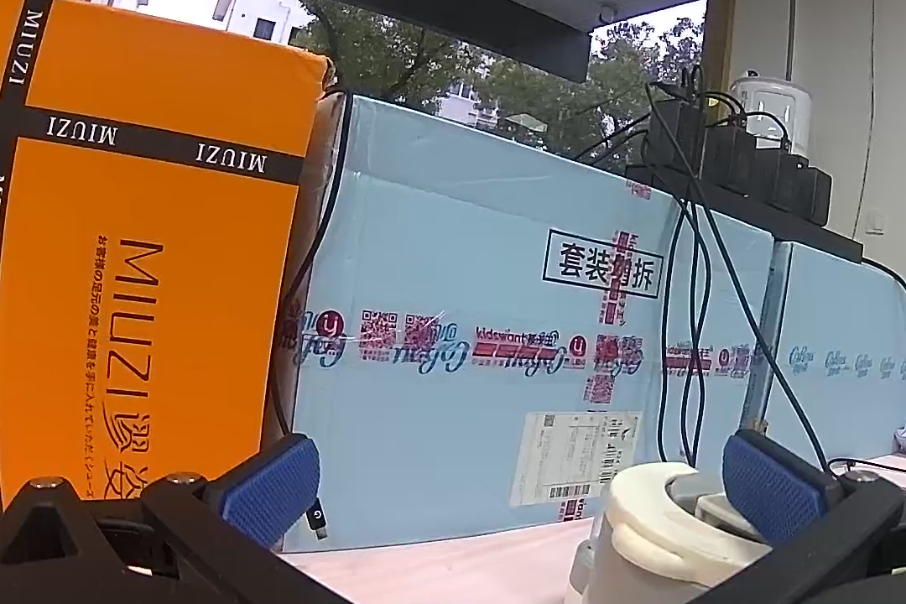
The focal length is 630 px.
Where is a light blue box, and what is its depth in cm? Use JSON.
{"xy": [458, 315], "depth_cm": 41.6}
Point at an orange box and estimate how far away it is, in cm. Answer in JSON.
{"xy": [113, 164], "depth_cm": 25.2}
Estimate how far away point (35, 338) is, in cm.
24.2
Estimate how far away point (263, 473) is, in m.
0.106
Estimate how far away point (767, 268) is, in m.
0.643
